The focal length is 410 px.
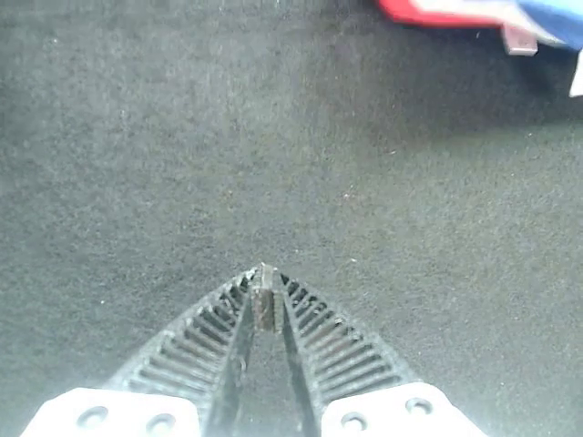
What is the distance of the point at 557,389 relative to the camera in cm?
17.1

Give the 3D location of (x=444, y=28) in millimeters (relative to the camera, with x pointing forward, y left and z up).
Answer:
(202, -77, 89)

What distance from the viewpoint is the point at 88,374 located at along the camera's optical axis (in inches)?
5.42

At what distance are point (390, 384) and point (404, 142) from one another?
12.2 centimetres

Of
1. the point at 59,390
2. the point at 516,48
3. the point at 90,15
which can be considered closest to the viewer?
the point at 59,390

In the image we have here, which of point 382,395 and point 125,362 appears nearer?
point 382,395

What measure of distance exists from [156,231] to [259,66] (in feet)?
0.27

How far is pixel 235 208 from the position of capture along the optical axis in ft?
0.52

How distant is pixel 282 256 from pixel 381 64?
100mm

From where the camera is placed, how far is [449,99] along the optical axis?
19.3 cm

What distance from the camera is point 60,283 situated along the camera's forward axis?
14.2 cm

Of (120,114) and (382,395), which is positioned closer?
(382,395)

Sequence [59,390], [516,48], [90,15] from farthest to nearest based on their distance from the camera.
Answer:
[516,48]
[90,15]
[59,390]

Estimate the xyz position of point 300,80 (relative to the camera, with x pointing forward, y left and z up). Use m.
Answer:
(0.179, -0.006, 0.057)

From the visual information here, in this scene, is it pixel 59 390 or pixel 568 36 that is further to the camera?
pixel 568 36

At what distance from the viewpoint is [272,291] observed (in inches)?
4.64

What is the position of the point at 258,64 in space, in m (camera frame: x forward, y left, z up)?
(0.176, 0.012, 0.063)

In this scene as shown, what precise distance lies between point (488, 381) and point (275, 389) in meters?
0.09

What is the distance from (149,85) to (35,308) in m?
0.09

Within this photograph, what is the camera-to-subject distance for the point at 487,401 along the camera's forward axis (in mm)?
164

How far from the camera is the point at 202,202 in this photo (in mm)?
158

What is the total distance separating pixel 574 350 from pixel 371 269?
3.79 inches

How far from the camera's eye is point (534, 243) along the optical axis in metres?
0.18
